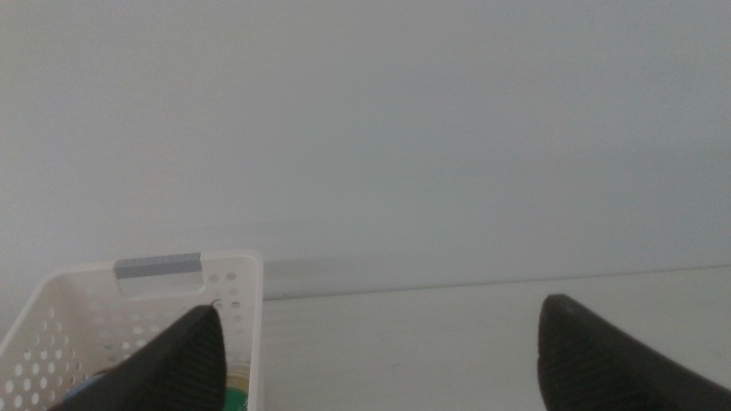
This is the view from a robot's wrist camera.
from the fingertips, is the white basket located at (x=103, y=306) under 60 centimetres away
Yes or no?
Yes.
